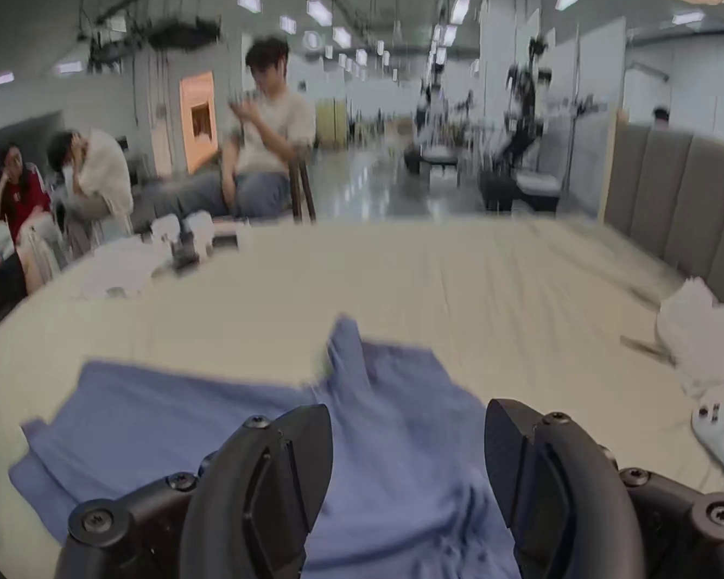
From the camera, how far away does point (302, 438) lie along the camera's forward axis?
93 millimetres

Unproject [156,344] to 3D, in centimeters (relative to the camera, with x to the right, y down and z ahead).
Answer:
(-37.0, 10.0, 47.7)

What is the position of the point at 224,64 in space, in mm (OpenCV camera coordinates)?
(-3351, -4908, 5357)

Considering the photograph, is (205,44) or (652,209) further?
(205,44)

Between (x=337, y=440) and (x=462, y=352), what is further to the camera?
(x=462, y=352)

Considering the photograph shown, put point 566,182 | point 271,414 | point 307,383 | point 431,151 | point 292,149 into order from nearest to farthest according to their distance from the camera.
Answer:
point 271,414 → point 307,383 → point 292,149 → point 566,182 → point 431,151

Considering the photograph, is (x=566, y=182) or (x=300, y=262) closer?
(x=300, y=262)

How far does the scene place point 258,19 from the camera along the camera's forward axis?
17.108 ft

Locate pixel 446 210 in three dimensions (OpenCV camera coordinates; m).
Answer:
(0.730, -0.691, 2.569)

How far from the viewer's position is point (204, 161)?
1.420 meters

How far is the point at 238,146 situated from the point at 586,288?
1.566m

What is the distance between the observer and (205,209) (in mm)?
1234

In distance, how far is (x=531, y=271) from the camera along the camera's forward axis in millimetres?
581

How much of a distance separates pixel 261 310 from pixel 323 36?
308.76 inches

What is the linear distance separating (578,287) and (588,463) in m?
0.585

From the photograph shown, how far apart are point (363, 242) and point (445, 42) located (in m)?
7.083

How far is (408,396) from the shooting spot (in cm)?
35.0

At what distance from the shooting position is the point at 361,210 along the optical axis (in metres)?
2.784

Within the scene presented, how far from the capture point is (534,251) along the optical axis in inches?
25.92

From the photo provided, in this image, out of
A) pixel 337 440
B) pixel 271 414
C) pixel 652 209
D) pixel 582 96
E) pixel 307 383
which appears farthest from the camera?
pixel 582 96

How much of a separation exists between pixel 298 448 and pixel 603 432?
0.357 m

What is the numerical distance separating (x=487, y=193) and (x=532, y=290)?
2.081m

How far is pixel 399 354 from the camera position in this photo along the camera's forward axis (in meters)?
0.406
